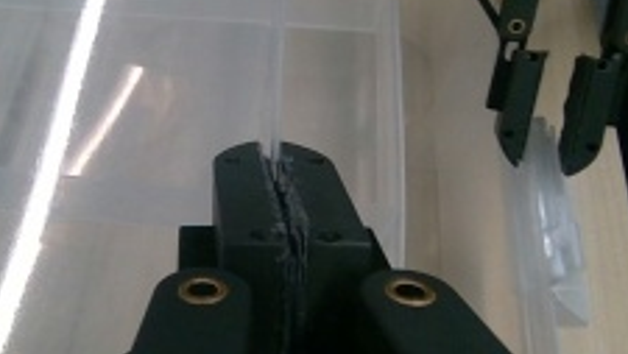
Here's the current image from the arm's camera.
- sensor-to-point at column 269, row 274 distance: 0.082 metres
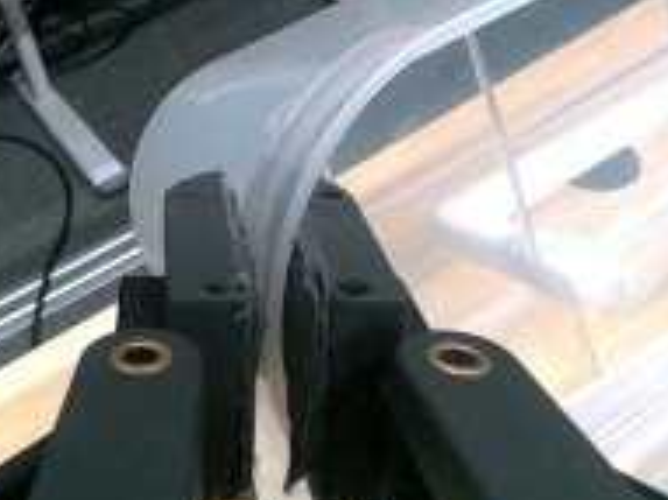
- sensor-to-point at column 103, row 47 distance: 1.753 metres
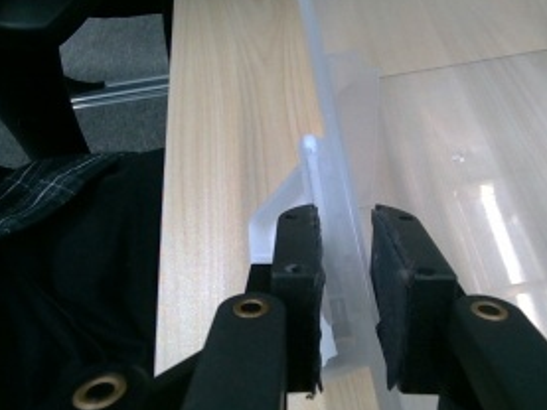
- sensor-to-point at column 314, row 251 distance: 0.084 metres
